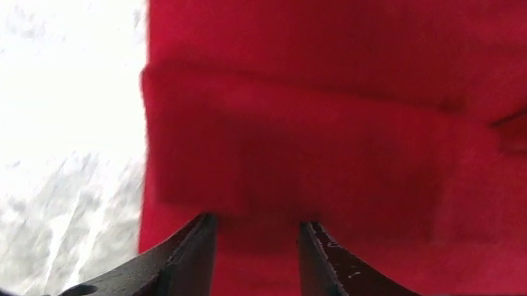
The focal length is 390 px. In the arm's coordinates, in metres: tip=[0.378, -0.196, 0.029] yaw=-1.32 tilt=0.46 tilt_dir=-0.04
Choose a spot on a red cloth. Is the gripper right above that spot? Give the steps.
Red cloth: at (385, 87)
Going straight down, the gripper lands at: (256, 219)
Gap right in the picture ≈ 0.046 m
Gap up in the picture ≈ 0.049 m
Picture right, in the arm's axes = (cos(yaw), sin(yaw)) = (cos(-1.32), sin(-1.32)) = (0.248, -0.969)
Picture up, in the arm's axes = (-sin(yaw), cos(yaw)) = (0.969, 0.248)
Move = gap right × picture right + gap up × picture up = 0.046 × (0.248, -0.969) + 0.049 × (0.969, 0.248) = (0.059, -0.032) m
New position = tip + move = (0.378, -0.196) + (0.059, -0.032) = (0.437, -0.228) m
Length of the move = √(0.059² + (-0.032)²) = 0.067 m
Lined up (within 0.02 m)? 0.067 ≥ 0.02, so no
